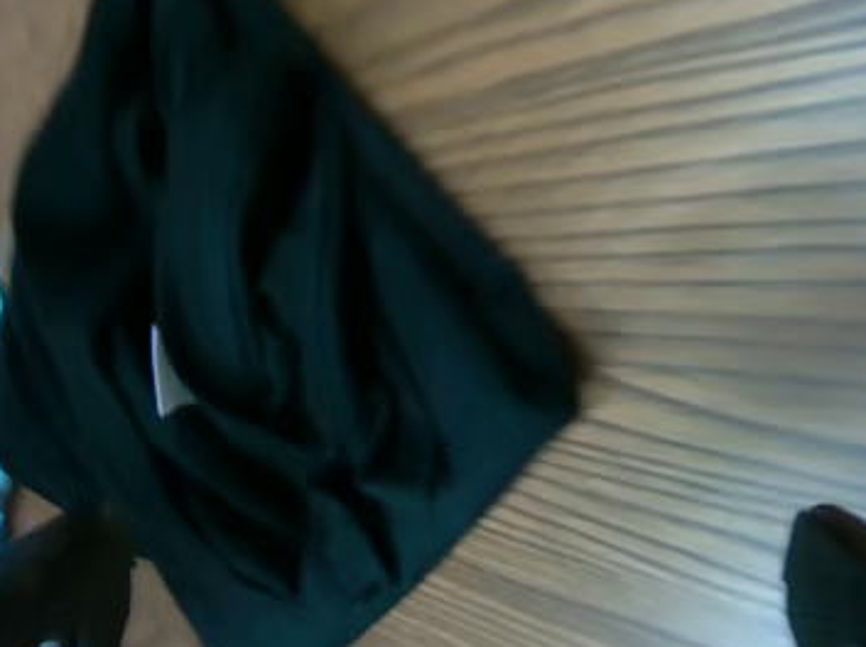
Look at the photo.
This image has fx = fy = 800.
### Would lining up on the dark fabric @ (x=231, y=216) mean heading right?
No

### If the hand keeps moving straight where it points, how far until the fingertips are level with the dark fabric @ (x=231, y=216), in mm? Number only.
134

